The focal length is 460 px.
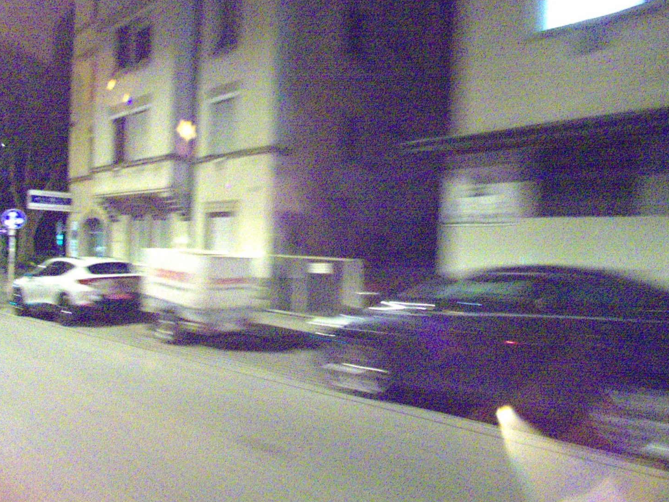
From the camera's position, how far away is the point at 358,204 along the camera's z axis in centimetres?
1426

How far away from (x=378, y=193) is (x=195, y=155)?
616 cm

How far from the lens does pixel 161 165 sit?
42.9 ft

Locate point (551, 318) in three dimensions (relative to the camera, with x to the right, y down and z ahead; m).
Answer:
(1.85, 0.57, 4.13)

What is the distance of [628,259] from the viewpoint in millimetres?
7040

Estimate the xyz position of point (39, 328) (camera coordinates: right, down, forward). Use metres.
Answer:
(-6.74, 1.73, 10.07)

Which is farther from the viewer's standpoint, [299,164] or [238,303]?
[299,164]

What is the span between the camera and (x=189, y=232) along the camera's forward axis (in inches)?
528

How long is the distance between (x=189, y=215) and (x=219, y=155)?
203 centimetres

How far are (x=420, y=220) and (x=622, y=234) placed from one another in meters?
11.3

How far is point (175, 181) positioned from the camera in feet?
42.9

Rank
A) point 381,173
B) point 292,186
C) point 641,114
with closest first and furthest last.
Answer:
point 641,114
point 292,186
point 381,173

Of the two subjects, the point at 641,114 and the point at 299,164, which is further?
the point at 299,164

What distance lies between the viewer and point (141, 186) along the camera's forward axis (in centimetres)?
1376

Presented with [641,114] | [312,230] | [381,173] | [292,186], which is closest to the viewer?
[641,114]

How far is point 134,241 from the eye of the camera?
15871mm

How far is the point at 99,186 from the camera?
1544 cm

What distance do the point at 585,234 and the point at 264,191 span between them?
23.6ft

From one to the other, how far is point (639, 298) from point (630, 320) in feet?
0.61

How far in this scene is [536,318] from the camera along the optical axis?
4.12 metres

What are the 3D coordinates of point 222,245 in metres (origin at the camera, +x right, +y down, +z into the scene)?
(-3.22, -0.16, 12.93)

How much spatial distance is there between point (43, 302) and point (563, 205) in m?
10.9

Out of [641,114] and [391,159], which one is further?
[391,159]
